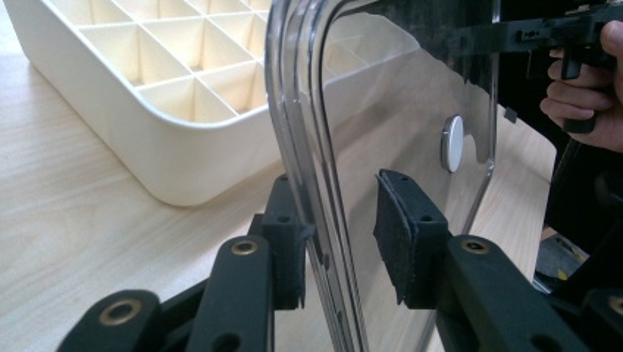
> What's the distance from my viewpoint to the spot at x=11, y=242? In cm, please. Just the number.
15.5
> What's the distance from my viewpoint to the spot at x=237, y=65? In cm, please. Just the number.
23.1
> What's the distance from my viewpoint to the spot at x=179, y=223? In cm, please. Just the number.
19.3
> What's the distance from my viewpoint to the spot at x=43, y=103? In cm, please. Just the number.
21.0
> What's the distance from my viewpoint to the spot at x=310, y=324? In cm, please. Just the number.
18.4
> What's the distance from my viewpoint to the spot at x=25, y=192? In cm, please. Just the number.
17.1
